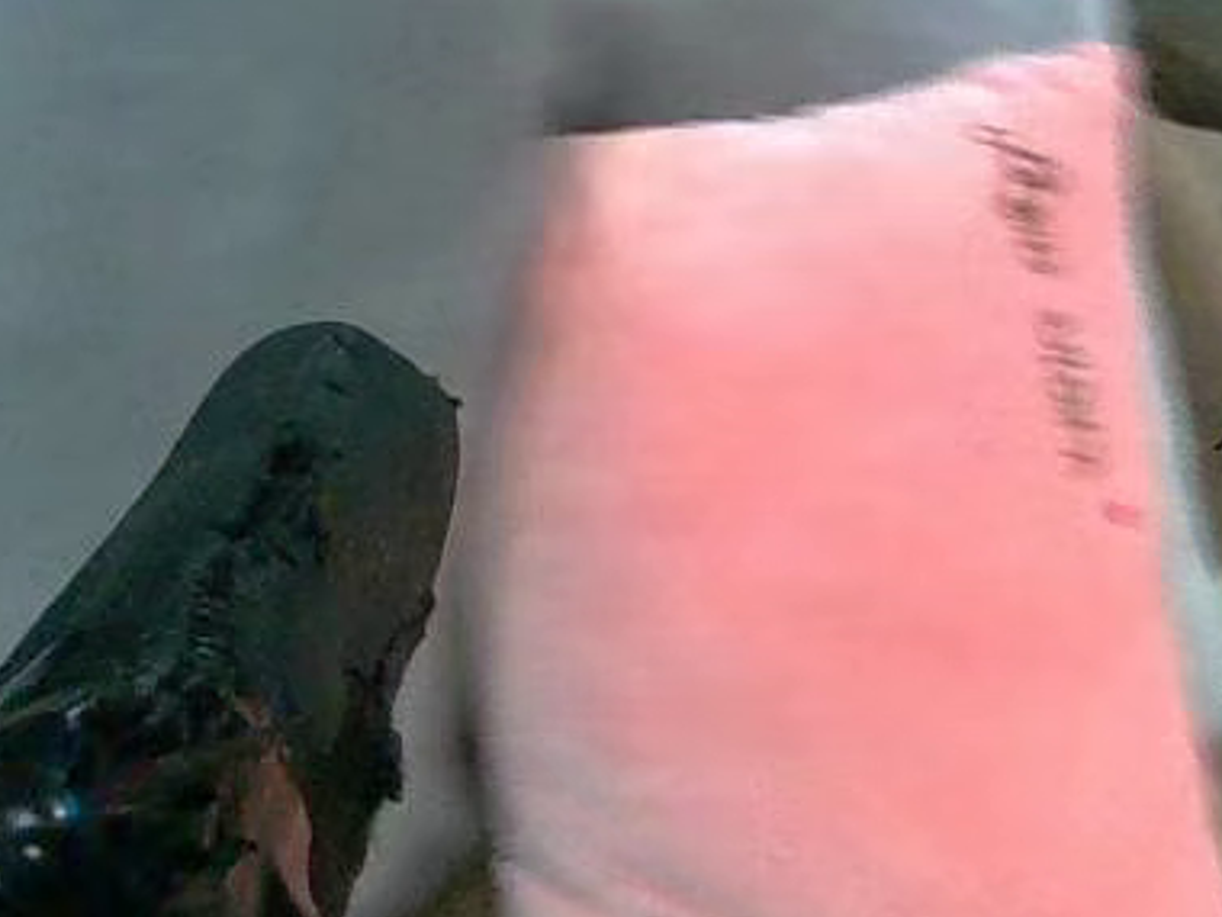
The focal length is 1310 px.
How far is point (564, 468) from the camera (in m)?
0.432
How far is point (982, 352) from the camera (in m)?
0.439
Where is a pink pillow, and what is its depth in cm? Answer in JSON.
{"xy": [876, 490], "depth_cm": 42.1}
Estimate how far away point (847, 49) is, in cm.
55.7
